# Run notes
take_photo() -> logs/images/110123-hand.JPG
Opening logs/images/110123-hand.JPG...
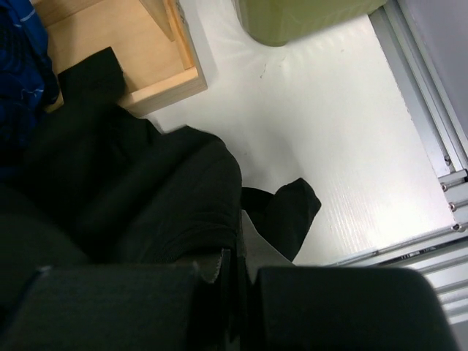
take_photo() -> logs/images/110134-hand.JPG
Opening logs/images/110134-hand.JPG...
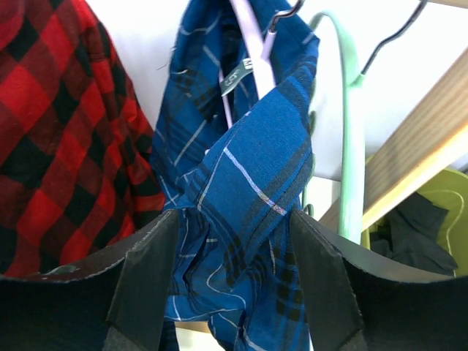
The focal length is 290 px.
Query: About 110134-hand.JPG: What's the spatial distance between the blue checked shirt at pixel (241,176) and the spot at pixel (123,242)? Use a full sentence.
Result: A string stretched from the blue checked shirt at pixel (241,176) to the spot at pixel (123,242) would measure 2.3in.
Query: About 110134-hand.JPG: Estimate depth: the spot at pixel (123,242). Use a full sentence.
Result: The estimated depth of the spot at pixel (123,242) from the camera is 4.0in.
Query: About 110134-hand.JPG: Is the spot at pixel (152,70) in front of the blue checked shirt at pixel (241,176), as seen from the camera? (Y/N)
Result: N
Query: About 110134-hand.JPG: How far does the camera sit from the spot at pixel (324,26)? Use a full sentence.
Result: Along the camera's viewing axis, the spot at pixel (324,26) is 16.1in out.
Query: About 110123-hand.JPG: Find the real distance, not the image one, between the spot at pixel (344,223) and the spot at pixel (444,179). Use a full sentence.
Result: Between the spot at pixel (344,223) and the spot at pixel (444,179), the distance is 5.9in.
